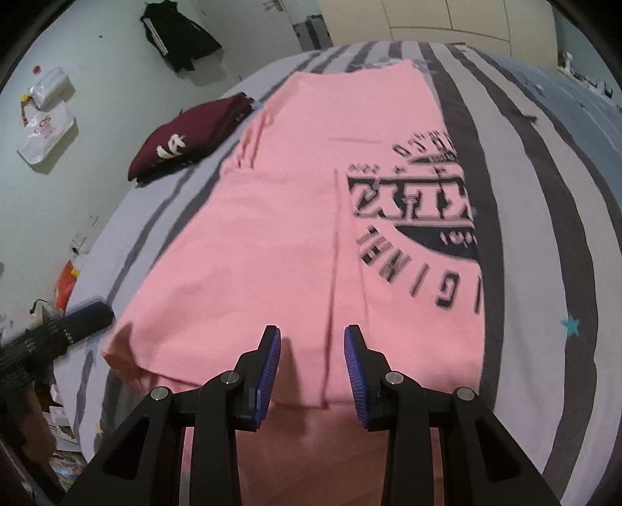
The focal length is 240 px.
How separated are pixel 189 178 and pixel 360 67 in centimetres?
47.8

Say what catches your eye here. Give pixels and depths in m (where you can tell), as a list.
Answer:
- pink T-shirt [271, 233]: 0.177 m
- maroon garment [194, 132]: 0.342 m
- black garment [175, 35]

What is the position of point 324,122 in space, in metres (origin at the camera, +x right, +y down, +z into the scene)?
(0.016, -0.187, 0.270)

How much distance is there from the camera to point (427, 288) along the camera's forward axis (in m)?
0.123

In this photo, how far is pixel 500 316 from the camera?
107mm

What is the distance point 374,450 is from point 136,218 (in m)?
0.465

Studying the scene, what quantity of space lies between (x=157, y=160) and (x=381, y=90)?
0.436 m

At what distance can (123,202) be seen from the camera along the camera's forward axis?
439mm

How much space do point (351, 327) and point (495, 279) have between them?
4.00 inches

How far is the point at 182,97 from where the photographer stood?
1.538 meters

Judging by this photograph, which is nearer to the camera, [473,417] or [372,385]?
[473,417]

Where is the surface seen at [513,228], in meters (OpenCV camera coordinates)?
(0.153, -0.028, 0.129)

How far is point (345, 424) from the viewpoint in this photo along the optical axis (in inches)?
4.08

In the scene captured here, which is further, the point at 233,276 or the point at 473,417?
the point at 233,276

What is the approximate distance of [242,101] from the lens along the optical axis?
1.244 ft

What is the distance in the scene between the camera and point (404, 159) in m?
0.188

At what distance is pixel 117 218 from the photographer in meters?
0.394

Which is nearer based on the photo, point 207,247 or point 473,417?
point 473,417
